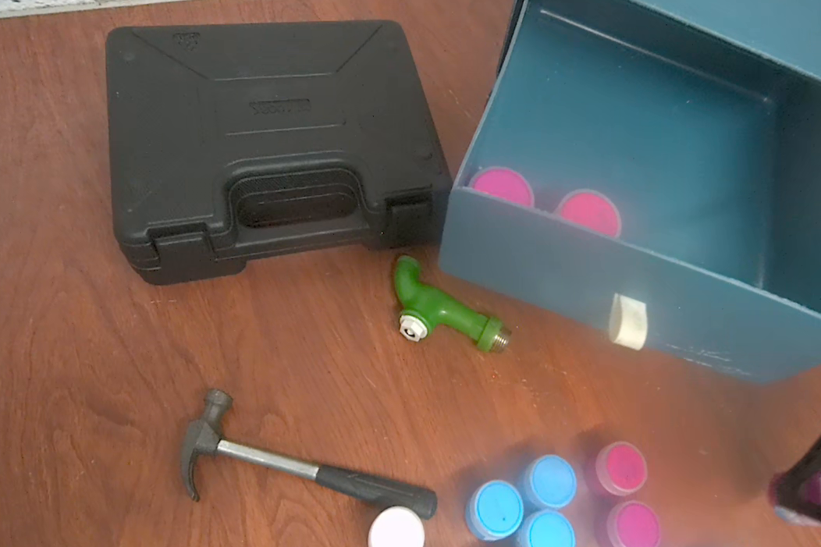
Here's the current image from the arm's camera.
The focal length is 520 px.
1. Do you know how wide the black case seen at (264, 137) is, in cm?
22.8 centimetres
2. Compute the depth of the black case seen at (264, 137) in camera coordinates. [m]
0.386 metres
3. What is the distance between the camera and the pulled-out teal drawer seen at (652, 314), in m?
0.241 metres
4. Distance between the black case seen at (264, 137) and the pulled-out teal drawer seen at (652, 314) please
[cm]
30.2 centimetres
